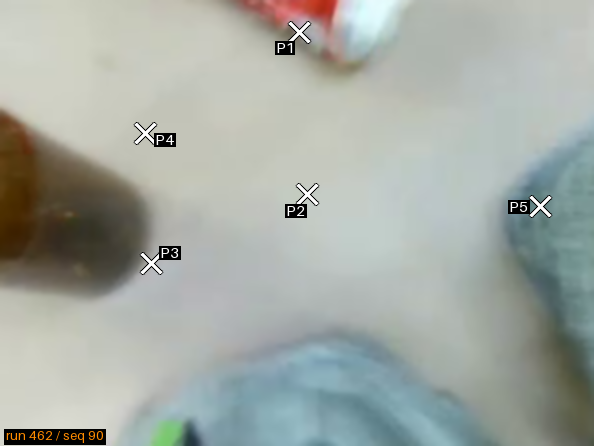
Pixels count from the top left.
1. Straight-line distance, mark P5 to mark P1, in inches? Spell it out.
Five inches.
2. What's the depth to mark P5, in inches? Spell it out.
Ten inches.
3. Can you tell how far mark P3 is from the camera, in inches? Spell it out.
Twelve inches.
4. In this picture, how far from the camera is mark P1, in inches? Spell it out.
Eleven inches.
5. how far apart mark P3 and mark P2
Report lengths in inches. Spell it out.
Three inches.
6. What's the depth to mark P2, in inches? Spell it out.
Eleven inches.
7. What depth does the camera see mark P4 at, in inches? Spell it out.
Twelve inches.
